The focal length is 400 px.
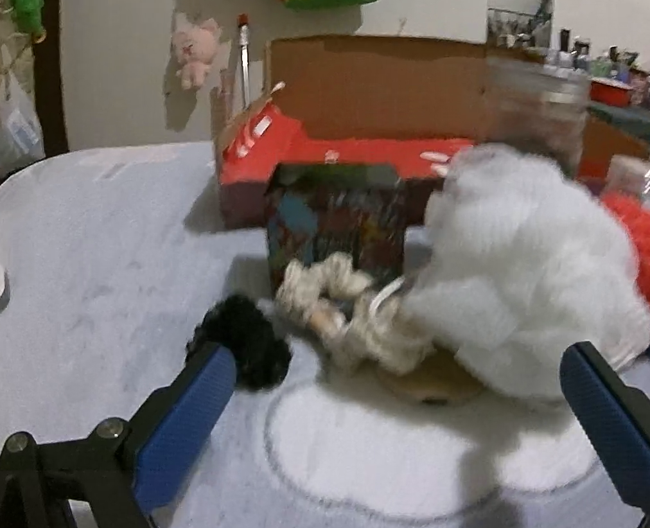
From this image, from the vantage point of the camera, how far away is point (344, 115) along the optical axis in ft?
1.58

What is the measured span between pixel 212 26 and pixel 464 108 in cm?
113.9

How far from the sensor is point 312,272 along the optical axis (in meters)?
0.18

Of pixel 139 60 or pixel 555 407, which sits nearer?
pixel 555 407

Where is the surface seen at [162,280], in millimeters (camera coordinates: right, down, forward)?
(-100, 11, 228)

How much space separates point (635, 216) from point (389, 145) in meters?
0.35

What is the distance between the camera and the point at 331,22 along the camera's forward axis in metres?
1.21

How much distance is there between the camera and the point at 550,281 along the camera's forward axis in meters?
0.11

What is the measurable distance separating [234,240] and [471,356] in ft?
0.62

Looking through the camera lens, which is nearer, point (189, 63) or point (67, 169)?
point (67, 169)

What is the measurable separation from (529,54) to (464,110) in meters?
0.12

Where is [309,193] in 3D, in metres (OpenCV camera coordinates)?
(-0.007, -0.032, 0.176)

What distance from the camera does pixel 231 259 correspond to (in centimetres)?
24.8

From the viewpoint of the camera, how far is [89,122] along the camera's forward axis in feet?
4.54

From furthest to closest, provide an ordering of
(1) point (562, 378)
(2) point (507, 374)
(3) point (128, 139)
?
(3) point (128, 139) → (2) point (507, 374) → (1) point (562, 378)

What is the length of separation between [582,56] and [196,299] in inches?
57.31

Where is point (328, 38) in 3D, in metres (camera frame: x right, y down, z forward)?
(-0.005, -0.276, 0.432)

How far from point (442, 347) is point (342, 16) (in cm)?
138.5

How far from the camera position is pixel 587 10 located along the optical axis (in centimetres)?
110.7

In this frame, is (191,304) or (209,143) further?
(209,143)

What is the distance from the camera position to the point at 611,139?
291 mm

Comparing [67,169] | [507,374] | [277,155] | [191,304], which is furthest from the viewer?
[67,169]

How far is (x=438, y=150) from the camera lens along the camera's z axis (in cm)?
44.6
